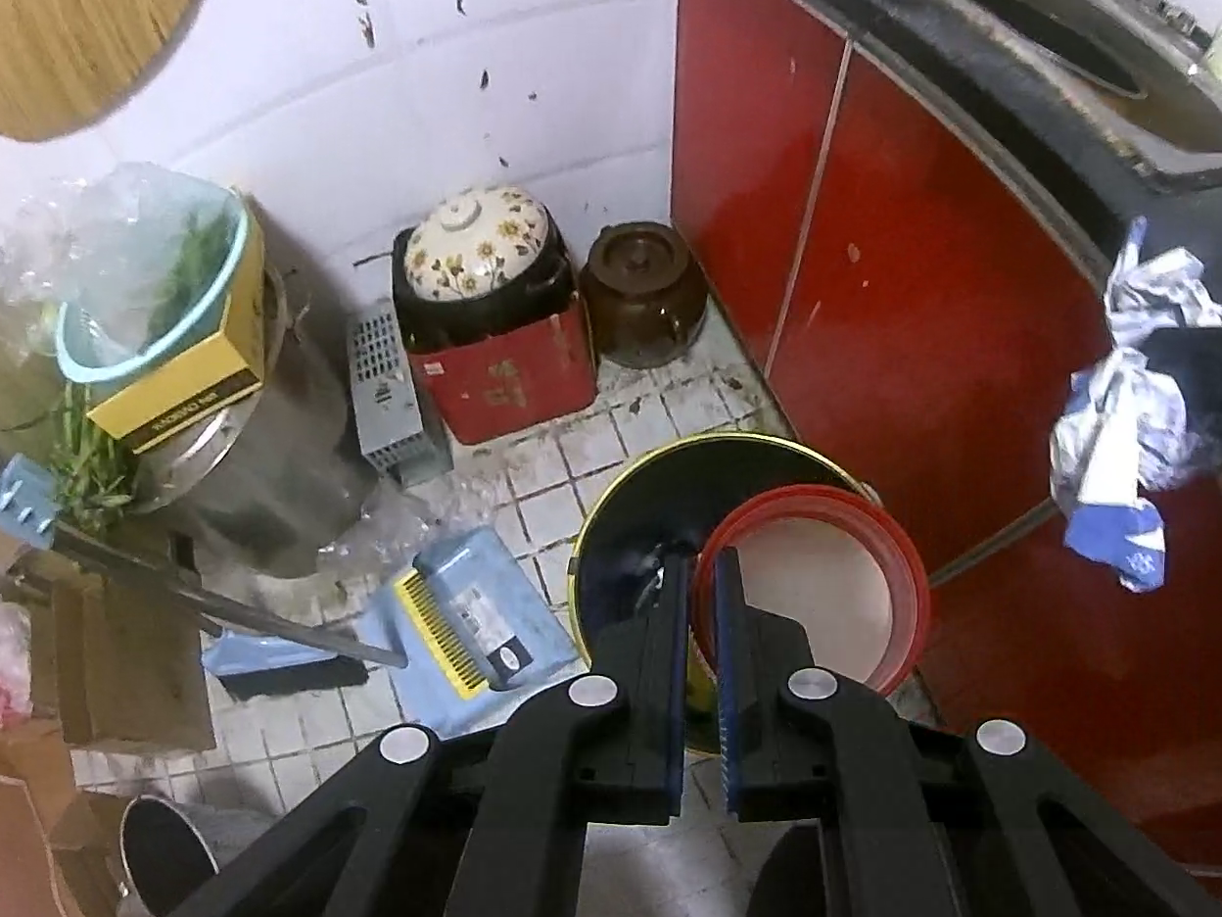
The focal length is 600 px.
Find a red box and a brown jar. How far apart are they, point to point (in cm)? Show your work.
Red box: at (529, 376), depth ≈ 88.8 cm
Brown jar: at (642, 283), depth ≈ 91.5 cm
Gap in the image plane ≈ 22.3 cm
Depth gap = 91.5 − 88.8 = 2.7 cm
Straight-line distance = √(gap in the image plane² + depth gap²) = √(22.3² + 2.7²) = 22.5 cm
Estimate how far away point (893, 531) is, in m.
0.13
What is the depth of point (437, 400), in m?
0.85
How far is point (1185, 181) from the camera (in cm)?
26.5
